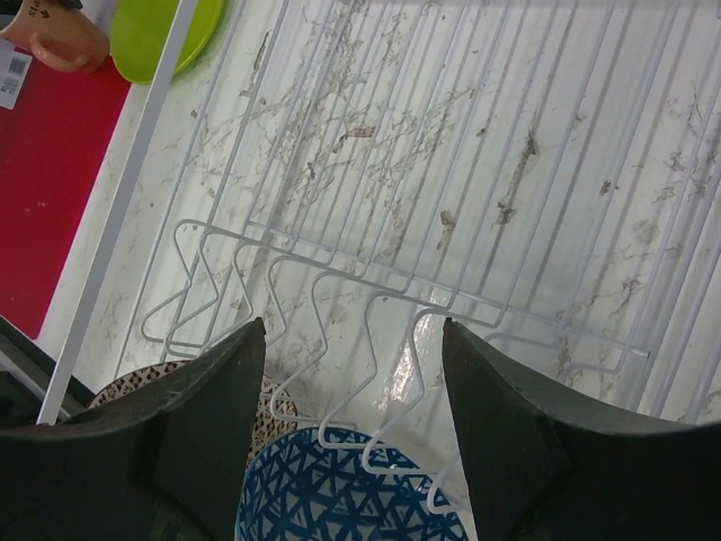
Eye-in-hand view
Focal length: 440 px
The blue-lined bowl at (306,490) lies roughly 5.5 inches from the fingertips.
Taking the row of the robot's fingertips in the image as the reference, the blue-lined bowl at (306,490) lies below it.
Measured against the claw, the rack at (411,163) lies right.
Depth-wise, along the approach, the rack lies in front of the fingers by 6.9 inches.
